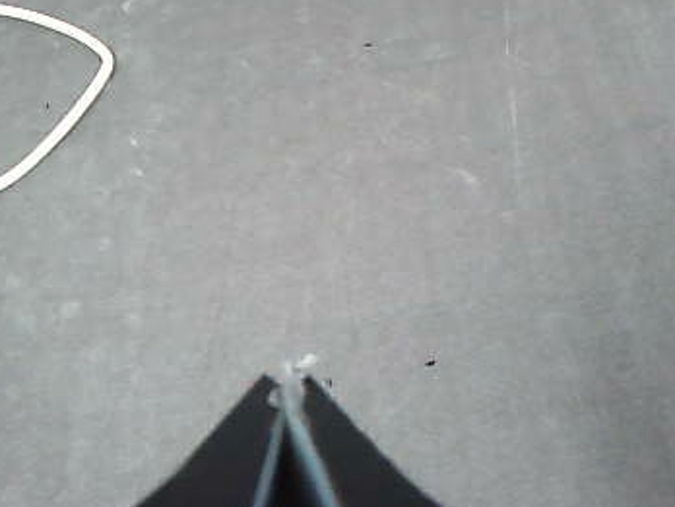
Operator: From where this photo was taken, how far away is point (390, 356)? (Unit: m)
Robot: 0.448
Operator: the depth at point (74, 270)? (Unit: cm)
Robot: 50.2
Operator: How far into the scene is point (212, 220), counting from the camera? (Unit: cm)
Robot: 51.2
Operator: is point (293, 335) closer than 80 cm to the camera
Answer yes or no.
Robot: yes
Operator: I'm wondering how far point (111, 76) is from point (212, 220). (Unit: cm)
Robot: 15.3
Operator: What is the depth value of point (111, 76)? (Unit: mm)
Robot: 592
